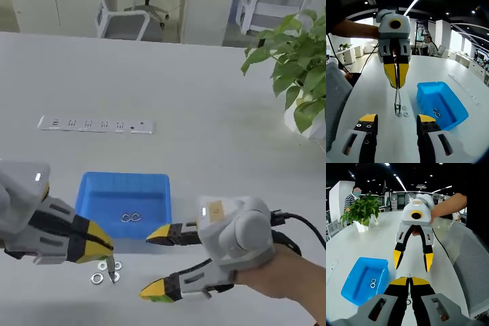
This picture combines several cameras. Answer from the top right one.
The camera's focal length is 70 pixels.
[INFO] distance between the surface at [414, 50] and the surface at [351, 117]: 206.3 cm
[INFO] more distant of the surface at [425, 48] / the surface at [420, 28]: The surface at [425, 48]
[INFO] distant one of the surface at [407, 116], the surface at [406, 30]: The surface at [407, 116]
